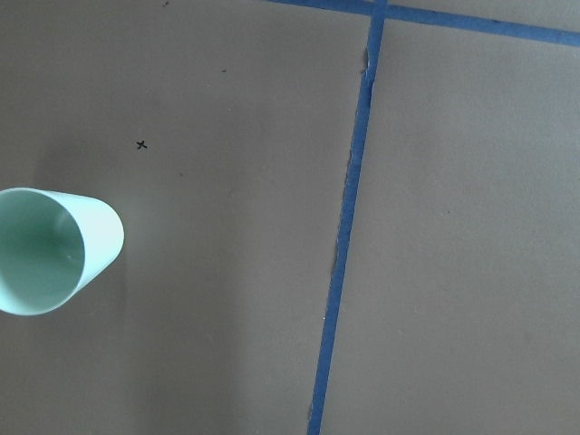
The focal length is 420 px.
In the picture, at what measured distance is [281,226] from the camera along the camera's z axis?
0.326 meters

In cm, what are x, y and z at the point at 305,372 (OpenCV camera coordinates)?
(1.2, 12.6, 33.8)

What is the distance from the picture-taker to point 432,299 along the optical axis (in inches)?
13.09

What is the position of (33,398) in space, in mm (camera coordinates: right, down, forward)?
(-209, 148, 338)

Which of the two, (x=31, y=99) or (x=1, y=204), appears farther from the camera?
(x=31, y=99)

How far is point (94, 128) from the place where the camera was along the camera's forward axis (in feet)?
1.046

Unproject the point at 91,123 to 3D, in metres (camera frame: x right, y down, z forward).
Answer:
(-0.152, -0.070, 0.319)

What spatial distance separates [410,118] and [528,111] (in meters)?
0.090

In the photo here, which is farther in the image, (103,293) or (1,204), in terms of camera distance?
(103,293)

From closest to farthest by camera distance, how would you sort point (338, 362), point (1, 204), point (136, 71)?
point (1, 204) → point (136, 71) → point (338, 362)

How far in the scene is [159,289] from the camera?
1.085ft

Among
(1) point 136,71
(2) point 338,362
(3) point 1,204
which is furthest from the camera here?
(2) point 338,362

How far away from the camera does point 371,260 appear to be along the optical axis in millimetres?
329

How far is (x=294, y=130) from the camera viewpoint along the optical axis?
0.320 metres

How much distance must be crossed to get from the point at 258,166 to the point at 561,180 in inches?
9.25

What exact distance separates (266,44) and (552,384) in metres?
0.353

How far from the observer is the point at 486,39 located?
314mm

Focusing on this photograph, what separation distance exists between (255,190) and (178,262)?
0.270 feet

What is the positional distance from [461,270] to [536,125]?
0.409 feet

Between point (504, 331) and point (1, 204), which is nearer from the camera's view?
point (1, 204)

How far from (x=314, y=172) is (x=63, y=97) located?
0.652ft

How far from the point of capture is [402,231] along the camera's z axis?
32.7 centimetres

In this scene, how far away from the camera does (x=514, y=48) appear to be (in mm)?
315
